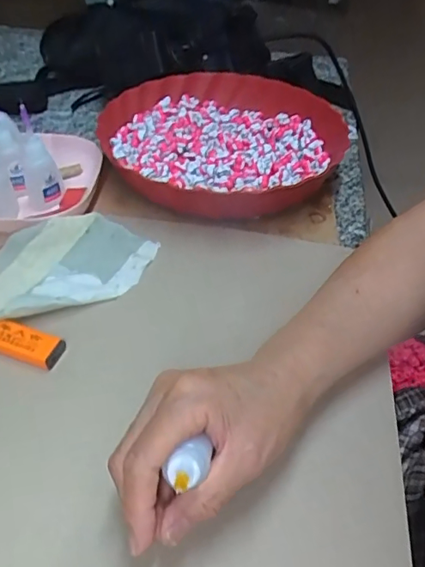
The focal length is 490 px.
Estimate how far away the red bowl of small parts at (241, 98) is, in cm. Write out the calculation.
Endpoints: (99, 144), (349, 144)
Physical size ≈ 25.7 cm
Apparent size = 349 - 99 = 250 px
Depth = focal length × physical size / apparent size = 490 × 25.7 / 250 = 50.4 cm
